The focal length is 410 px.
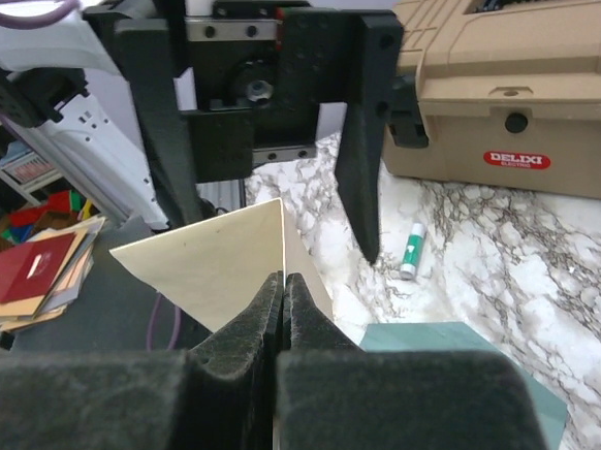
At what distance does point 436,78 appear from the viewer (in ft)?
1.576

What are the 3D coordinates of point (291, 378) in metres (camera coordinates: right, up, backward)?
(-0.001, -0.012, -0.032)

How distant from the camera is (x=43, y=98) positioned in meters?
0.451

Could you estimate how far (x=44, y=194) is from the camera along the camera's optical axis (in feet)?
7.984

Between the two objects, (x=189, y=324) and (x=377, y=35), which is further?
(x=189, y=324)

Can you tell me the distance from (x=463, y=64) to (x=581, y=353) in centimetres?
33.1

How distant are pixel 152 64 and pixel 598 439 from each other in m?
0.457

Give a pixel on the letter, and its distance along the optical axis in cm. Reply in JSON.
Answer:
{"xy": [214, 266], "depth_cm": 19.5}

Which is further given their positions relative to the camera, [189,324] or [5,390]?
[189,324]

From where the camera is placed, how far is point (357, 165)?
21.7 cm

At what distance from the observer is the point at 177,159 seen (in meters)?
0.189

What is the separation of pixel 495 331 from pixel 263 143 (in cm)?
35.6

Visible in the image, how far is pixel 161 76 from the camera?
0.581ft

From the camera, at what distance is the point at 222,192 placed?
850 millimetres

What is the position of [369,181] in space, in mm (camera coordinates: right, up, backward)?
(36, 23, -212)

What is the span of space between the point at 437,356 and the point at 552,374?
1.517ft

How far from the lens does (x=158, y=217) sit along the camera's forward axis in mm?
562

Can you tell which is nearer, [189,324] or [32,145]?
[189,324]
